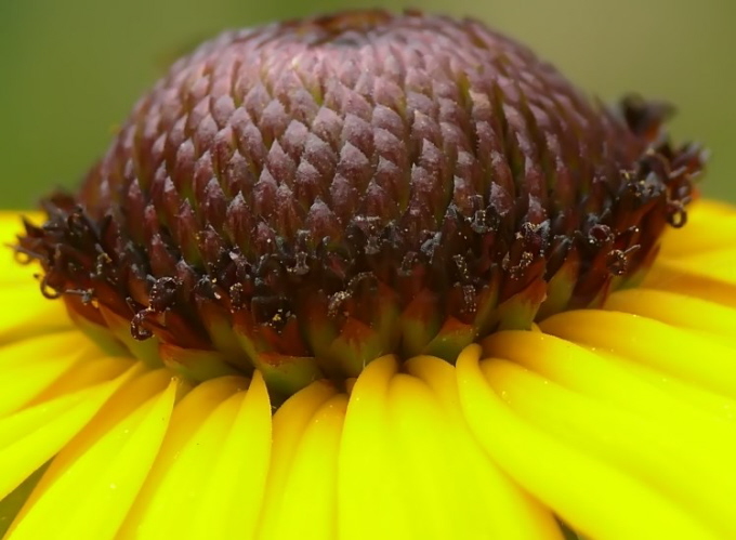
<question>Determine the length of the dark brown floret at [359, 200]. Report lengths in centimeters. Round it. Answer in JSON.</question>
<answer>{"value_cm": 2}</answer>
